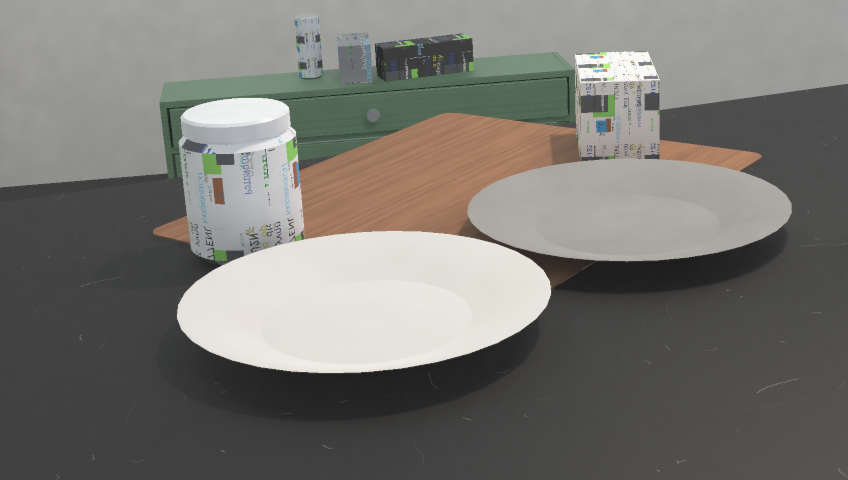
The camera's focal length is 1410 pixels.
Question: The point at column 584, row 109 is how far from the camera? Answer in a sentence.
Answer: The point at column 584, row 109 lies at roughly 116.8 cm from the camera.

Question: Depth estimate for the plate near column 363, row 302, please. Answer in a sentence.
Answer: The plate near column 363, row 302 appears at a camera distance of 91.9 cm.

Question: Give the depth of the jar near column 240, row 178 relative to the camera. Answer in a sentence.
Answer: From the lens, the jar near column 240, row 178 is about 97.9 cm away.

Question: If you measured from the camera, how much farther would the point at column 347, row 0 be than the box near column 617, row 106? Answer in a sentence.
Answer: Compared with the box near column 617, row 106, the point at column 347, row 0 is farther from the lens by 290.5 cm.

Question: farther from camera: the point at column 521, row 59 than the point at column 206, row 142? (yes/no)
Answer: Yes

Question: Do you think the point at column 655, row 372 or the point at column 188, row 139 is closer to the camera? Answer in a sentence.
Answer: In the depth comparison of the point at column 655, row 372 and the point at column 188, row 139, the closer one is the point at column 655, row 372.

